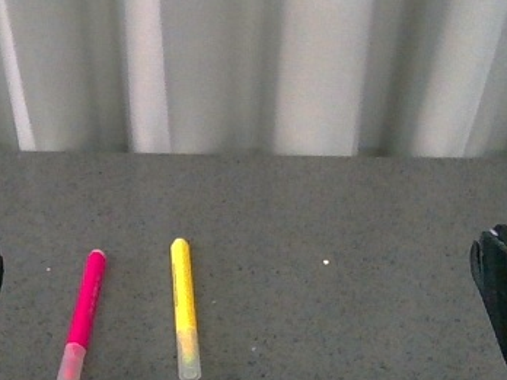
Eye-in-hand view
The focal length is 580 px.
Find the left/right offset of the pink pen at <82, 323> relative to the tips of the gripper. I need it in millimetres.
83 mm to the left
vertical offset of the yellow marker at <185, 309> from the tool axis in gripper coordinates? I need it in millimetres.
284 mm down
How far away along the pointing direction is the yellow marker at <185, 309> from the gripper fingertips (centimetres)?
About 23.3 cm
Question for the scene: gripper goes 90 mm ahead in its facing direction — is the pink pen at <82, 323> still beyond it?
Yes
